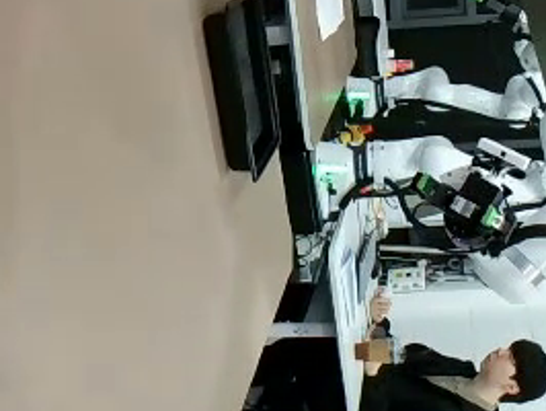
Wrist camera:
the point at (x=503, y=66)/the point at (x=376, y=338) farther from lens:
the point at (x=503, y=66)
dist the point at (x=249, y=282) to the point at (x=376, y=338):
194 centimeters
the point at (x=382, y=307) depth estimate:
286 centimeters
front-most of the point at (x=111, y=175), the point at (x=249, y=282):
the point at (x=111, y=175)
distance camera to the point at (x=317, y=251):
236 centimeters
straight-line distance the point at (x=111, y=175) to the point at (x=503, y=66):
447 centimeters
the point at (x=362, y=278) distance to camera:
255 centimeters
